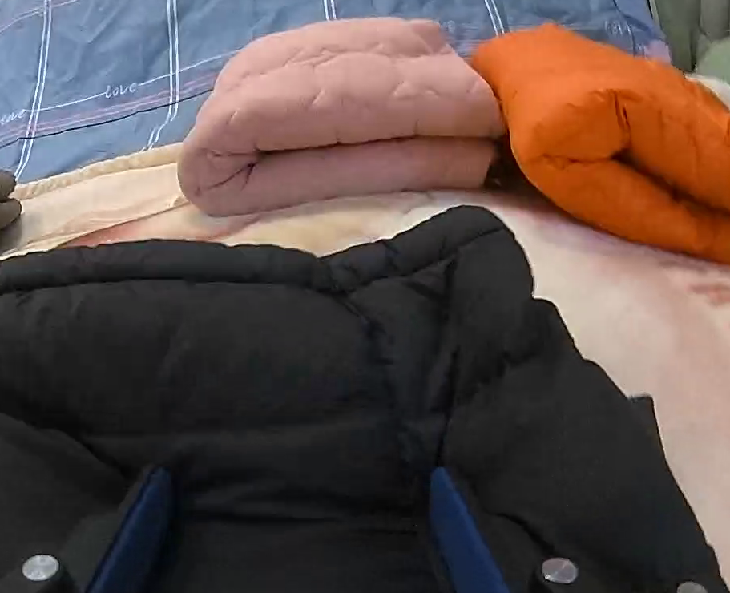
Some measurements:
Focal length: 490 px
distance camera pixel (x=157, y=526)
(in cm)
9.4 centimetres.
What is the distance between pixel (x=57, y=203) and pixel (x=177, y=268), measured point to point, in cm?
57.6 centimetres.
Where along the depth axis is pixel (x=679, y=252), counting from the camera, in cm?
24.2 centimetres.
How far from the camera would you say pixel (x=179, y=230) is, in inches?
12.1 inches.
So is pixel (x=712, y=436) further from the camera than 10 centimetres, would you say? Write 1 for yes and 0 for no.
1
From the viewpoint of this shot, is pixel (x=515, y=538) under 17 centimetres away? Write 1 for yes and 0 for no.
1
